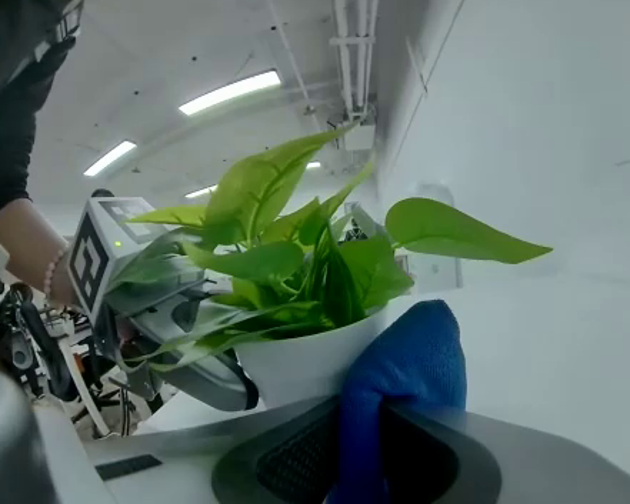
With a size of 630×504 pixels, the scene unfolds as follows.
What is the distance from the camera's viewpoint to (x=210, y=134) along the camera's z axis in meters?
3.87

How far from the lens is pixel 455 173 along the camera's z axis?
1.20 m

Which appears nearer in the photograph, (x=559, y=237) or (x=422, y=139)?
(x=559, y=237)

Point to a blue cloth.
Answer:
(397, 380)

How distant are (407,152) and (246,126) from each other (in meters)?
3.01

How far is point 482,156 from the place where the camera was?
0.86 meters

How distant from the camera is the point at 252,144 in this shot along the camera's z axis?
14.601 ft

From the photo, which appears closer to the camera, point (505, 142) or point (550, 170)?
point (550, 170)

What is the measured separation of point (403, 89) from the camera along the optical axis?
193.0 centimetres

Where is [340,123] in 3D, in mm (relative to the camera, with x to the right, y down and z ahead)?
(316, -2010, 3205)

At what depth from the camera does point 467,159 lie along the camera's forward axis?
1.01 m

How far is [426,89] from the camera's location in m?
1.39

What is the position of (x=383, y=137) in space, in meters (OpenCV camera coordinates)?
(1.071, -1.987, 3.424)

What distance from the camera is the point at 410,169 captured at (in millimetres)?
2207

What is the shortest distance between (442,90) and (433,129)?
12.61 inches

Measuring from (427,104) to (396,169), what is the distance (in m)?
1.50

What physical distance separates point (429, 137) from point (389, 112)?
1569mm

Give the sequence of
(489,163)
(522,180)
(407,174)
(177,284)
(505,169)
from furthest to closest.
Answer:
(407,174) > (489,163) > (505,169) > (522,180) > (177,284)
